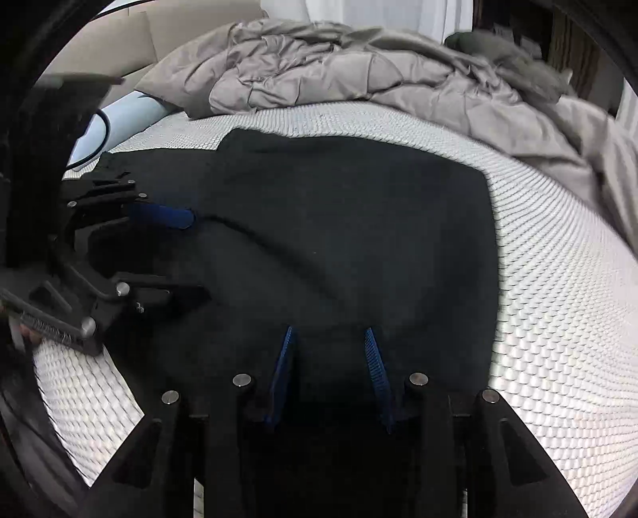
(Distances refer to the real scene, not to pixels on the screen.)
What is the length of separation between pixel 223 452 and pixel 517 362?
16.7 centimetres

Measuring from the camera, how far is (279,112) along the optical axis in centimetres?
43.1

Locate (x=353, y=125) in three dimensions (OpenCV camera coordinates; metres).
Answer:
(0.048, -0.250, 0.359)

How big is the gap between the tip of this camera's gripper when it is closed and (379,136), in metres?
0.33

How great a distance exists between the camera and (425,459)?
44mm

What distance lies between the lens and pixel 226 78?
1.479 feet

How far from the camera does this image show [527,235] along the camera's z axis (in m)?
0.19

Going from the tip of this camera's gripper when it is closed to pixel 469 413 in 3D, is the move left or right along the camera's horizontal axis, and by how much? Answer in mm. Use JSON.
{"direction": "right", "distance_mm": 45}

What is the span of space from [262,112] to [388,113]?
10.70 inches

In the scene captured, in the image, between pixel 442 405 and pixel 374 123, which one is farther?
pixel 374 123

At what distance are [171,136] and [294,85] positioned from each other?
304mm

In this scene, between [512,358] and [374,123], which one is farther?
[374,123]

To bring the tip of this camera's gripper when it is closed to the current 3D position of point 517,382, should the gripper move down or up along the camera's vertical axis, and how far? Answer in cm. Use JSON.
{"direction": "down", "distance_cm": 3.2}

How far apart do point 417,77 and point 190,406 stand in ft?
2.05

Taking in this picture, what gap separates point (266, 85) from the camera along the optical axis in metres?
0.44

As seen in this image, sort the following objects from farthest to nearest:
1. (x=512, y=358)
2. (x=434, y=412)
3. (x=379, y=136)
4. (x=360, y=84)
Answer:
1. (x=360, y=84)
2. (x=379, y=136)
3. (x=512, y=358)
4. (x=434, y=412)

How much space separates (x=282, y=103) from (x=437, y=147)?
34.7 cm

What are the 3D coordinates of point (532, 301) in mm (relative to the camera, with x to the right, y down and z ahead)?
(164, 22, 141)

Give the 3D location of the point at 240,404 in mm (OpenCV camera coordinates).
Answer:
(-27, 41, 66)

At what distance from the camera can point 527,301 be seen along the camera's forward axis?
14.2 cm

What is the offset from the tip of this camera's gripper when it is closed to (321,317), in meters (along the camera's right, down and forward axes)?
(-0.003, -0.012, 0.004)

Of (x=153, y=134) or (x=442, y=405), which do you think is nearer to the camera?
(x=442, y=405)

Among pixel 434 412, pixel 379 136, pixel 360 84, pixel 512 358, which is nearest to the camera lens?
pixel 434 412

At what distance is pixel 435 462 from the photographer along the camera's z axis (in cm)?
4.1

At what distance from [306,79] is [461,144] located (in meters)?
0.36

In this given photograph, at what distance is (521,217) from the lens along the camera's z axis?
20.5 centimetres

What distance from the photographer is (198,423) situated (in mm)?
61
